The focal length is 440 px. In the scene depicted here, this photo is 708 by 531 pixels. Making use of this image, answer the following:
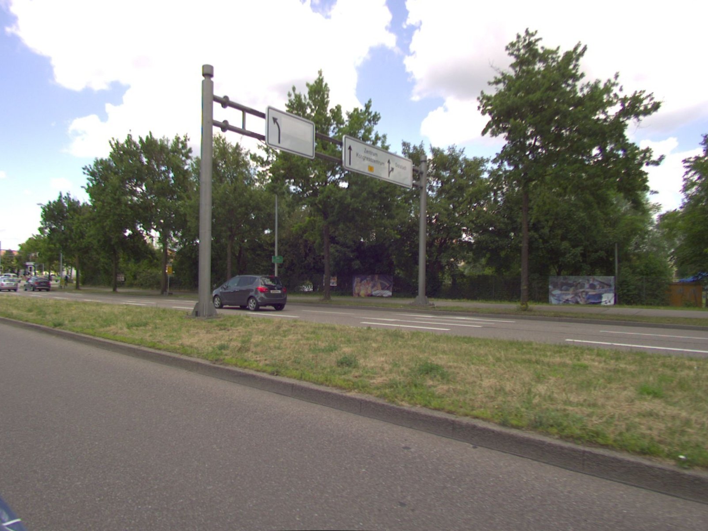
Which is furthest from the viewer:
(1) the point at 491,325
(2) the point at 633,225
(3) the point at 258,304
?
(2) the point at 633,225

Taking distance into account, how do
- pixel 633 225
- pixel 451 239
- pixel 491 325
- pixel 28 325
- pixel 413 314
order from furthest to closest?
pixel 451 239 → pixel 633 225 → pixel 413 314 → pixel 491 325 → pixel 28 325

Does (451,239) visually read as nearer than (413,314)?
No

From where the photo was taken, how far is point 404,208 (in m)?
25.2

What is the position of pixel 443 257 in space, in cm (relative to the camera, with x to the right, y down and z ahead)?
(571, -51, 2887)

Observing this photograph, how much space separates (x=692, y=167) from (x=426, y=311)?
15.2m

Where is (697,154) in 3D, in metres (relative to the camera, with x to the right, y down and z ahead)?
(20.42, -6.43, 27.71)

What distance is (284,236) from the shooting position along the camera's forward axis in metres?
35.7

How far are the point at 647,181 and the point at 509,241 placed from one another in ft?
39.3

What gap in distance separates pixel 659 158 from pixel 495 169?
6508 millimetres

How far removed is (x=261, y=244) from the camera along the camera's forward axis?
44004 millimetres

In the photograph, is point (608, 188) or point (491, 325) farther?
point (608, 188)

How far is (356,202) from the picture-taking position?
21620 mm

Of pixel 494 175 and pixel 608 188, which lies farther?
pixel 494 175

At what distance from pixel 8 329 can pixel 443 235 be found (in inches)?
1036

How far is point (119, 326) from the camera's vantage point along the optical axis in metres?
10.3

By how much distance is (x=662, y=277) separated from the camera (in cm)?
2607

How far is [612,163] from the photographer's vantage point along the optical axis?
623 inches

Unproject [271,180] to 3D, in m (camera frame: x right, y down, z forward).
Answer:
(-5.05, -5.08, 26.76)

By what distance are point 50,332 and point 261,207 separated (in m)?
20.0

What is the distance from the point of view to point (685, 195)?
28501 millimetres

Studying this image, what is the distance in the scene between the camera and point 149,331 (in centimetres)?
961

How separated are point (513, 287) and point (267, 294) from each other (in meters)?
23.5
